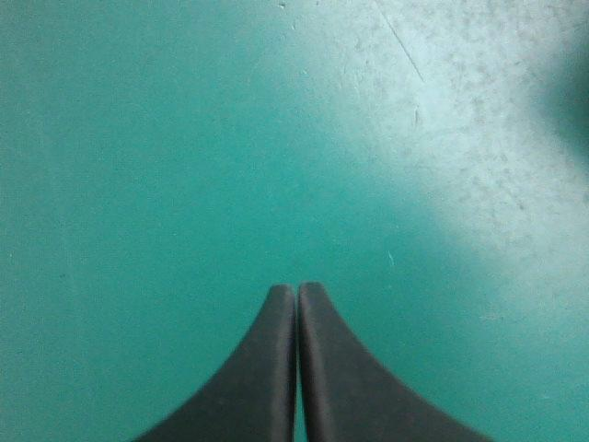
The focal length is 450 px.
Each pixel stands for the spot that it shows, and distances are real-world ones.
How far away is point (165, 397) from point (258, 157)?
14.4cm

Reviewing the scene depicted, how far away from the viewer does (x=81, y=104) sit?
0.263 m

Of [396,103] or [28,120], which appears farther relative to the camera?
[28,120]

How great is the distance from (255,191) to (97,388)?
15.2 centimetres

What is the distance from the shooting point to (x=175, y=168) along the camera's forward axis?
249 millimetres

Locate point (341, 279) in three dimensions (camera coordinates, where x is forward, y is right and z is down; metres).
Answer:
(0.226, 0.025, 0.040)

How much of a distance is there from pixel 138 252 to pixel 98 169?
0.175ft

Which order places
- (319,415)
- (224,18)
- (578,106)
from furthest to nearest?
(224,18) → (578,106) → (319,415)

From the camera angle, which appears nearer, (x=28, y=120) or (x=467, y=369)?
(x=467, y=369)

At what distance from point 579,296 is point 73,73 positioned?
28.2cm

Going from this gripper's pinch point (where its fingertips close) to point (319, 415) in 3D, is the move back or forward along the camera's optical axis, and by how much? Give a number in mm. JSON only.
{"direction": "back", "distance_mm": 54}

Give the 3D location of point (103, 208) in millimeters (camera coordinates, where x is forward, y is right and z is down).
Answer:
(262, -107, 6)

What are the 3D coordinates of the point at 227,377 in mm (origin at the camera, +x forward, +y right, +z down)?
(76, -10, 30)

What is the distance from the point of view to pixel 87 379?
0.270 meters

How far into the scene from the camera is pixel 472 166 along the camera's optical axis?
0.683 feet

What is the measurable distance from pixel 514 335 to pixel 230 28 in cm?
20.2

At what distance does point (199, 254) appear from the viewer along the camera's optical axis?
9.74 inches

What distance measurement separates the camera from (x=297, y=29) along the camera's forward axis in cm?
22.8

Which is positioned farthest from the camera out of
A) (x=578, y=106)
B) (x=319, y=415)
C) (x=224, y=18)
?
(x=224, y=18)

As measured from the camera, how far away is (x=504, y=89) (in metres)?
0.203

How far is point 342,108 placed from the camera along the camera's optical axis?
0.223m

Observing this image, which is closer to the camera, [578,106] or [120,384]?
[578,106]

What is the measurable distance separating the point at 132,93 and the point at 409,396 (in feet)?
0.758

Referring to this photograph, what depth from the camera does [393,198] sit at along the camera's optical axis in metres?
0.218

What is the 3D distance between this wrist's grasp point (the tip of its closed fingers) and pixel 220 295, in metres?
0.132

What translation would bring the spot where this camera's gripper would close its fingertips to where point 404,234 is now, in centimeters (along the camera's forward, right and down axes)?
(9.7, 5.3, -1.4)

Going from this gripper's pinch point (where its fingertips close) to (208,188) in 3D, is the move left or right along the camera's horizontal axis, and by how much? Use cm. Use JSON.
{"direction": "left", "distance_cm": 4.6}
